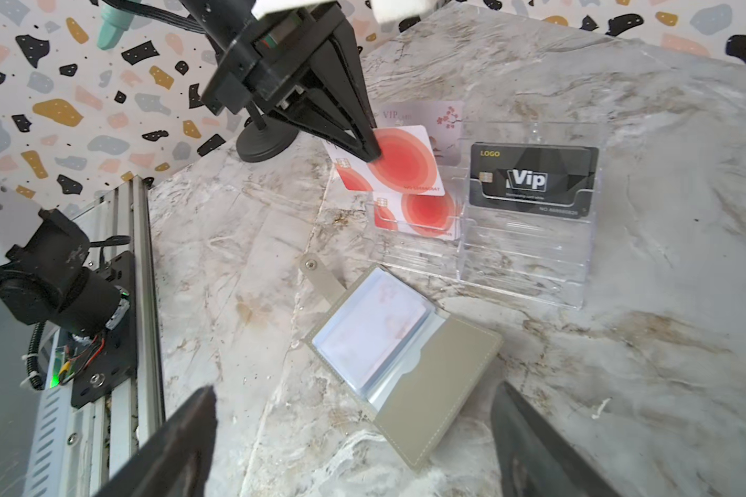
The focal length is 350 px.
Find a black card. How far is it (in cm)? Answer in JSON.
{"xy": [531, 178], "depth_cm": 29.4}
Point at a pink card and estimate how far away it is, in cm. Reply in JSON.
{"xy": [405, 172], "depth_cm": 26.7}
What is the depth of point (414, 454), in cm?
23.1
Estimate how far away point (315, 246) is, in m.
0.422
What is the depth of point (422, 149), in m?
0.246
